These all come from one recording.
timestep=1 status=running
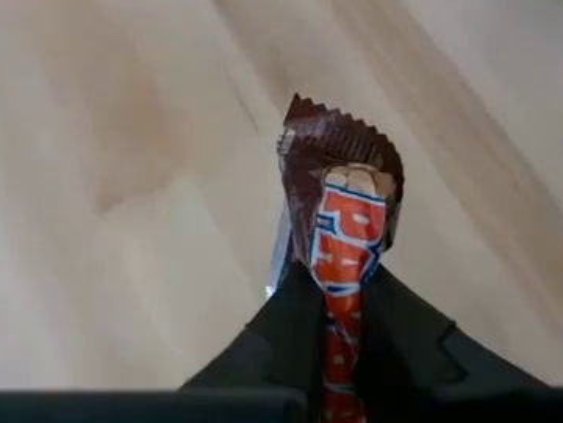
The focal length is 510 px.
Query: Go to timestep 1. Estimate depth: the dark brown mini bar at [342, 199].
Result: 92 mm
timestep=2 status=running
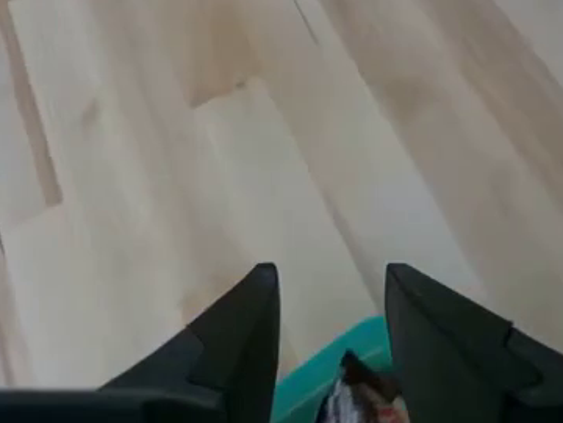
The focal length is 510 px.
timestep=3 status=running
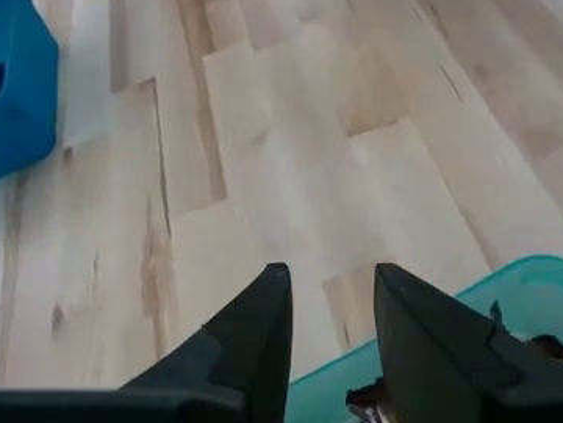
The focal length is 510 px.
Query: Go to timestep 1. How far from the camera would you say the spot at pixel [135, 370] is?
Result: 203 mm
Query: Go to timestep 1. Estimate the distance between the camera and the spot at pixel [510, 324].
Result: 193 mm
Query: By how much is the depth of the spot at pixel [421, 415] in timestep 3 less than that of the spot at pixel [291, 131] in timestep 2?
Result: 183 mm
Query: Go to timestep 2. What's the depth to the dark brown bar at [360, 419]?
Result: 194 mm
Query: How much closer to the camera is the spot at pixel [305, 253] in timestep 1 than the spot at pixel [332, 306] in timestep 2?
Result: 143 mm
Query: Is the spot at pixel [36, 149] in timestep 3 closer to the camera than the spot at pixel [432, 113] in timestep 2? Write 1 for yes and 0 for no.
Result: 0
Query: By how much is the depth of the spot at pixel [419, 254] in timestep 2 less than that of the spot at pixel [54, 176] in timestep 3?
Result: 171 mm
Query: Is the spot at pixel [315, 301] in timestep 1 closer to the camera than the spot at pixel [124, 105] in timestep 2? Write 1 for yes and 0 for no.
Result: 1
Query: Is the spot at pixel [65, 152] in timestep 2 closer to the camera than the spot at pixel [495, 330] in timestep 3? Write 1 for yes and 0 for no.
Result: 0
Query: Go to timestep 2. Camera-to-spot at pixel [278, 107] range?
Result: 267 mm
